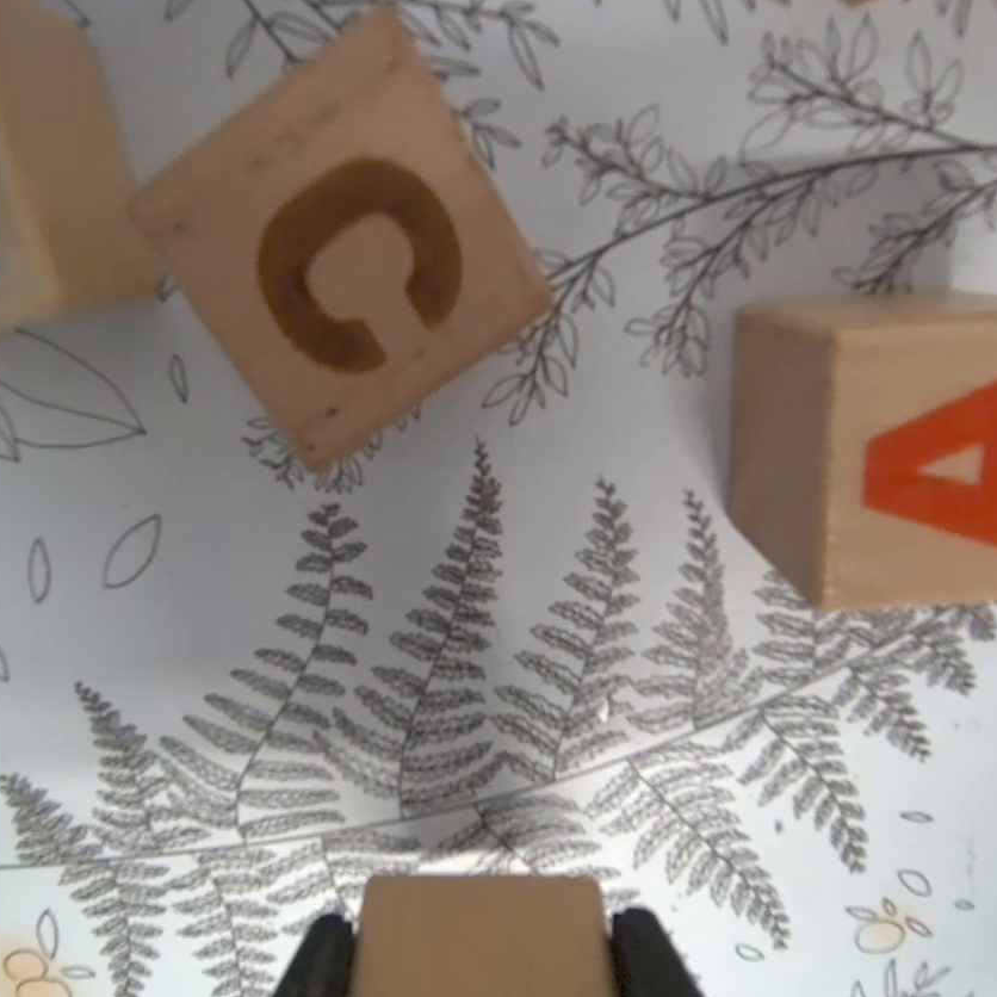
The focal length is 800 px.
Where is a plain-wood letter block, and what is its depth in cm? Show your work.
Pixel: (335, 234)
Endpoints: (215, 334), (472, 155)
Apparent size = √((472 − 215)² + (334 − 155)²) = 313 px
Actual size ≈ 2.9 cm
Depth = focal length × actual size / apparent size = 800 × 2.9 / 313 = 7.4 cm
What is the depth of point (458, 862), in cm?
12.9
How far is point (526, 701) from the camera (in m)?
0.122
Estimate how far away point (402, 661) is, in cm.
12.0
